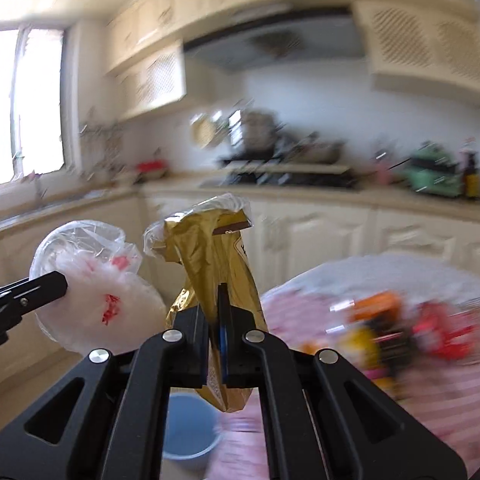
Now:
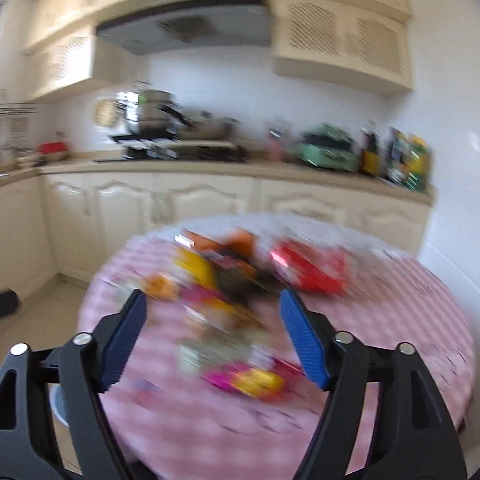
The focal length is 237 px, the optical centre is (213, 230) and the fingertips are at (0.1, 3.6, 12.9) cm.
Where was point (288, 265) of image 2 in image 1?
[429, 333]
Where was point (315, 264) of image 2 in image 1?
[450, 330]
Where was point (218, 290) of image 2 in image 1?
[378, 368]
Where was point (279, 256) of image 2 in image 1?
[422, 324]
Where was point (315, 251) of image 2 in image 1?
[449, 317]
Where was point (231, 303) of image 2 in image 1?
[389, 377]
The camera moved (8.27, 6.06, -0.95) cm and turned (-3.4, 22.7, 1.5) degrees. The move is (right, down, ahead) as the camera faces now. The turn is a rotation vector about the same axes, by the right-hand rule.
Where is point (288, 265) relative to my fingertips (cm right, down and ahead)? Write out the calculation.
In image 1: (429, 333)
Lens distortion: too large to triangulate
Depth ≈ 26.6 cm
Right of the camera ≈ 8.8 cm
Down from the camera ≈ 4.1 cm
Offset = (right, down, depth) - fingertips = (8.8, 4.1, 26.6) - (0.1, 3.6, 12.9) = (8.7, 0.5, 13.7) cm
Between the fingers? no
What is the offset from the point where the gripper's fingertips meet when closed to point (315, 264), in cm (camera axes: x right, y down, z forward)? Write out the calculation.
In image 1: (450, 330)
Lens distortion: too large to triangulate
Depth ≈ 27.1 cm
Right of the camera ≈ 12.6 cm
Down from the camera ≈ 4.1 cm
Offset = (right, down, depth) - fingertips = (12.6, 4.1, 27.1) - (0.1, 3.6, 12.9) = (12.5, 0.5, 14.2) cm
Between the fingers? no
